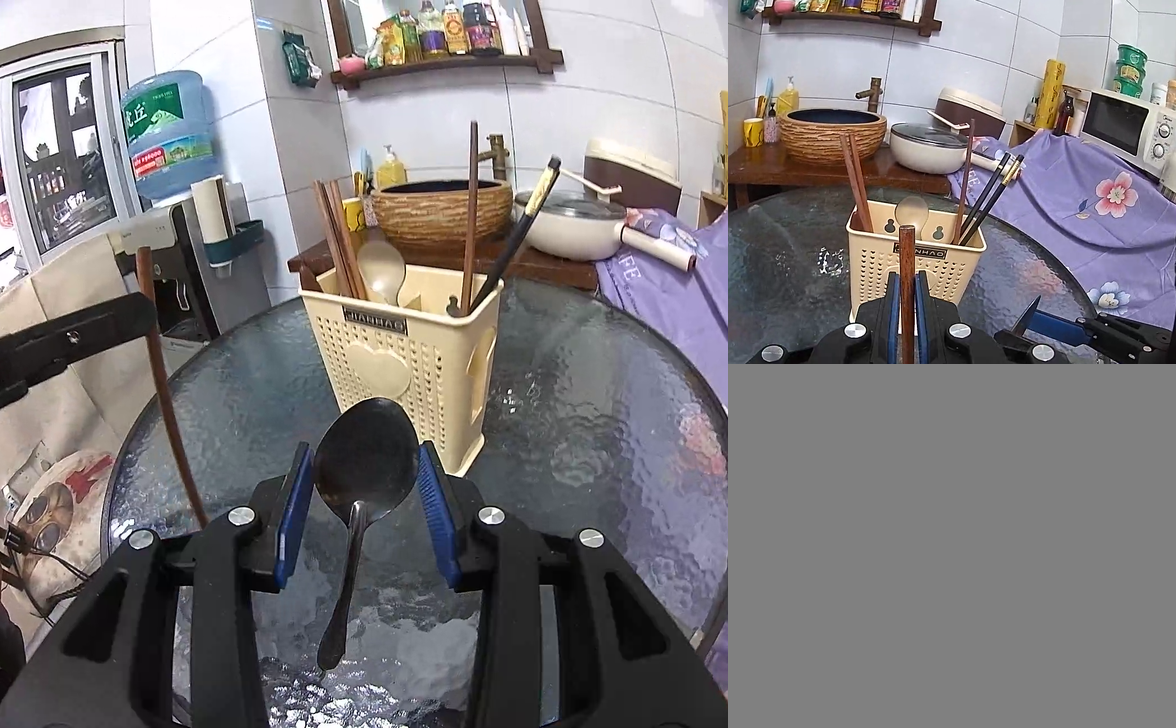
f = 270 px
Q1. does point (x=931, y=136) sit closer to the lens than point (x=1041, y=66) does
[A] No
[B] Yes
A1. B

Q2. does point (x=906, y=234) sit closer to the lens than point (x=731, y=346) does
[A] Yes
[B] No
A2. A

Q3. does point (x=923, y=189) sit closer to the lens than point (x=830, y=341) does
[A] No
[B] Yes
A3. A

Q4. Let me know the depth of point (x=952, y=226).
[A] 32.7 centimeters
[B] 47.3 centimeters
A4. A

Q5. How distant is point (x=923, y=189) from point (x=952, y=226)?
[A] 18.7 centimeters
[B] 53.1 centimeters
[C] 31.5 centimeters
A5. B

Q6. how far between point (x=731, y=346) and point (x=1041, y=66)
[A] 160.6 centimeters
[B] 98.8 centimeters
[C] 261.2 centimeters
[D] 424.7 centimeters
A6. A

